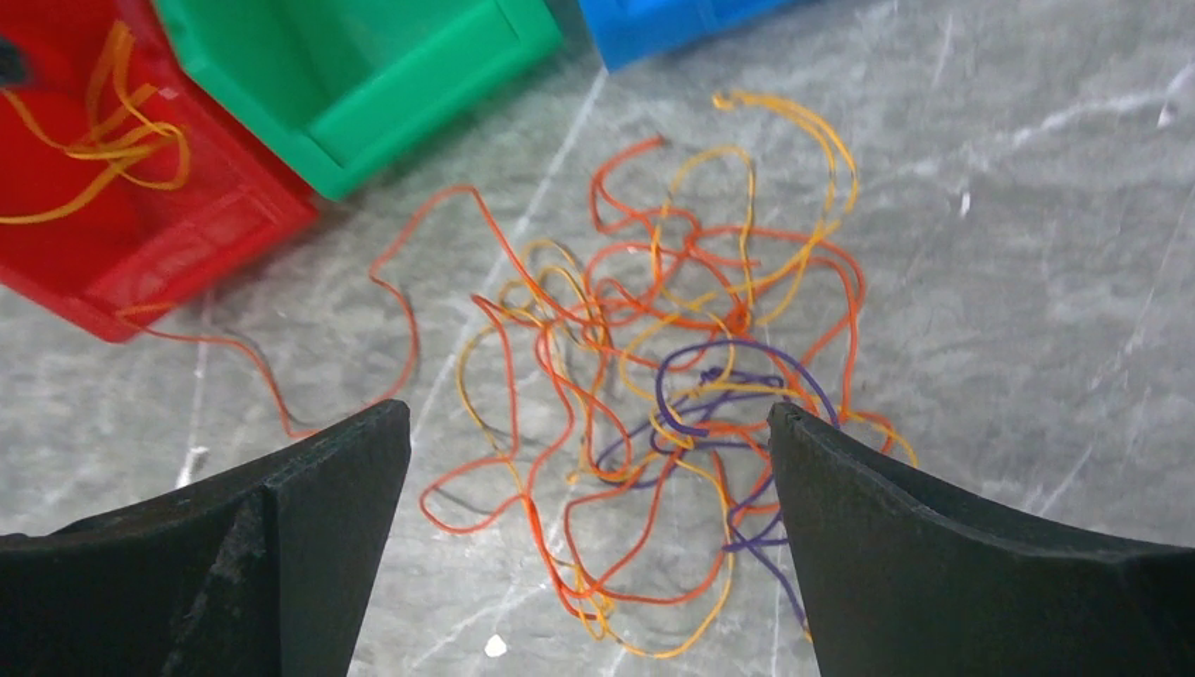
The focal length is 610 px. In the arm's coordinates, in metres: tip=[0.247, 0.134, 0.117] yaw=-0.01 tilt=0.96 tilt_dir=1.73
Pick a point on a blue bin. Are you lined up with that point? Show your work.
Blue bin: at (640, 28)
Where the gripper would land, going straight down: (657, 398)
Offset right in the picture ≈ 0.003 m
Offset up in the picture ≈ 0.130 m
Picture right, in the arm's axes = (cos(yaw), sin(yaw)) = (cos(-0.01), sin(-0.01)) = (1.000, -0.010)
Picture up, in the arm's axes = (-sin(yaw), cos(yaw)) = (0.010, 1.000)
Move = offset right × picture right + offset up × picture up = 0.003 × (1.000, -0.010) + 0.130 × (0.010, 1.000) = (0.004, 0.130) m
Goal = tip + move = (0.247, 0.134) + (0.004, 0.130) = (0.251, 0.264) m
Distance to move = √(0.004² + 0.130²) = 0.130 m
Lined up (within 0.02 m)? 0.130 ≥ 0.02, so no
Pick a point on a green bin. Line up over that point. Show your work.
Green bin: at (337, 48)
Where the gripper would land, going straight down: (657, 398)
Offset right in the picture ≈ -0.152 m
Offset up in the picture ≈ 0.164 m
Picture right, in the arm's axes = (cos(yaw), sin(yaw)) = (cos(-0.01), sin(-0.01)) = (1.000, -0.010)
Picture up, in the arm's axes = (-sin(yaw), cos(yaw)) = (0.010, 1.000)
Move = offset right × picture right + offset up × picture up = -0.152 × (1.000, -0.010) + 0.164 × (0.010, 1.000) = (-0.150, 0.166) m
Goal = tip + move = (0.247, 0.134) + (-0.150, 0.166) = (0.097, 0.300) m
Distance to move = √((-0.150)² + 0.166²) = 0.224 m
Lined up to begin with (within 0.02 m)? 0.224 ≥ 0.02, so no
